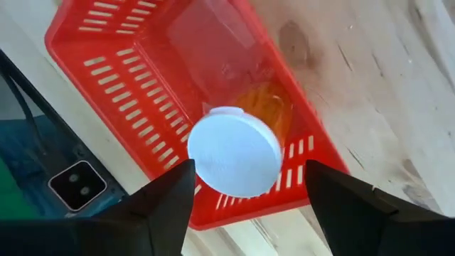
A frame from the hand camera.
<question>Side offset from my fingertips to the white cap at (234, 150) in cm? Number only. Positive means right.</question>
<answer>-0.9</answer>
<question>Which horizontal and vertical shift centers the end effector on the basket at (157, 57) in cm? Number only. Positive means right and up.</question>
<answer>[-6.7, 4.4]</answer>
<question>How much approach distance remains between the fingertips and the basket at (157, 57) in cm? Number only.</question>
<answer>8.8</answer>
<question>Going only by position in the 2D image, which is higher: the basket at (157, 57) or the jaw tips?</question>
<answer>the basket at (157, 57)</answer>
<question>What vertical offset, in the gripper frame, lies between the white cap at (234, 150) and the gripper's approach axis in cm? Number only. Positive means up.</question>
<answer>1.0</answer>
